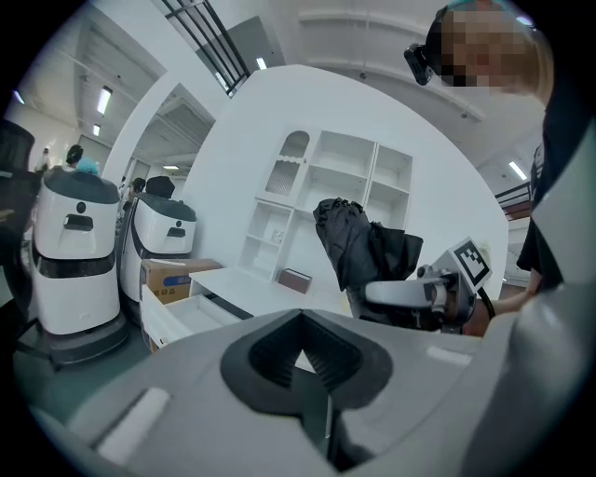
[request] For this image, determine the depth of point x=194, y=175.
[reply] 1.43 m
[request] How far into the scene is point x=299, y=227, counting from the camera?
[reply] 1.09 m
[request] Does point x=289, y=246 or point x=233, y=117 sit farther from the camera?
[reply] point x=233, y=117
[request] depth of point x=321, y=289
[reply] 1.01 m
[request] In this picture, how far from the camera is point x=180, y=279?
[reply] 0.74 m
[request] need distance point x=379, y=197 to point x=233, y=117
[reply] 1.99 m
[request] Need depth of point x=379, y=197 from the camera.
[reply] 0.93 m
